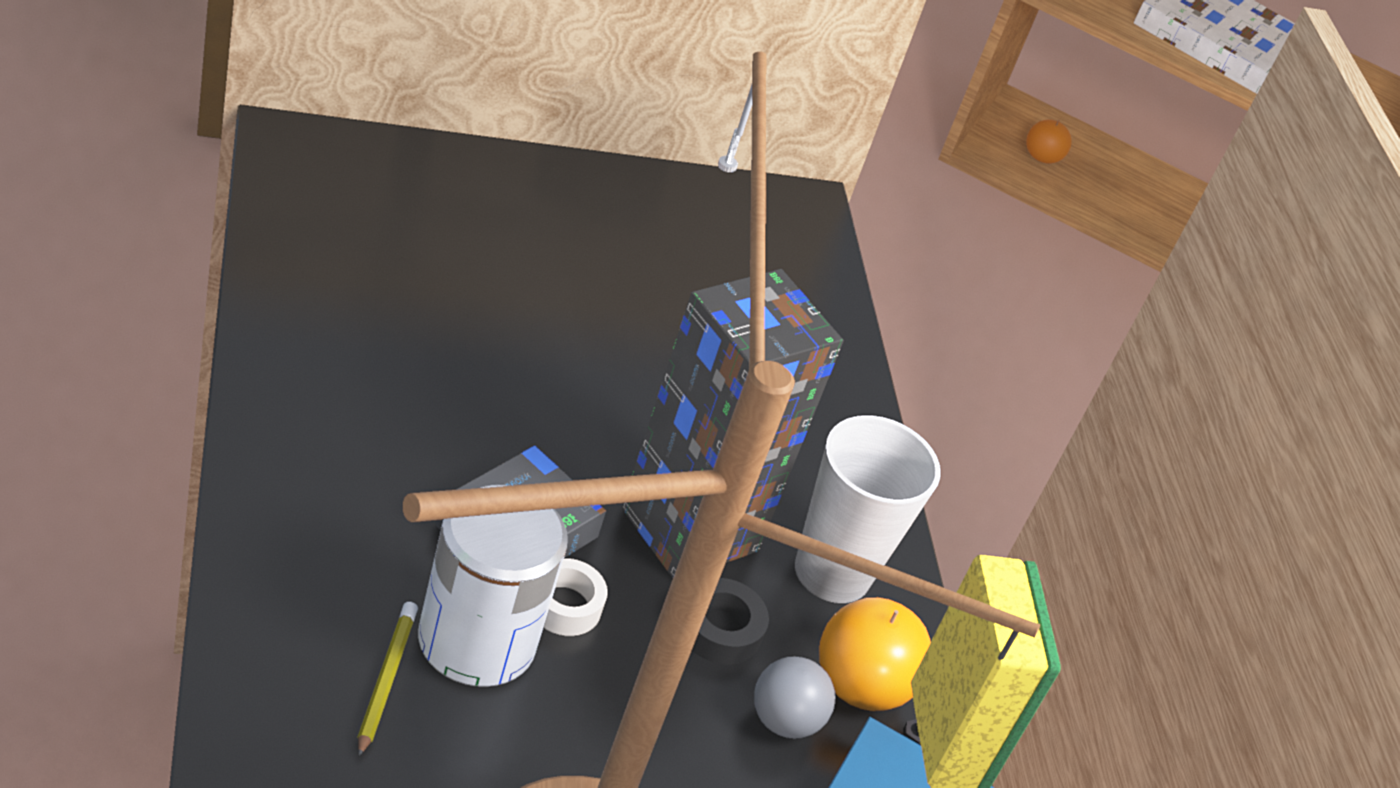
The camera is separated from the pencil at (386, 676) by 3.8 ft.
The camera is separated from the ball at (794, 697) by 3.9 ft.
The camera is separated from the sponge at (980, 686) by 2.9 ft.
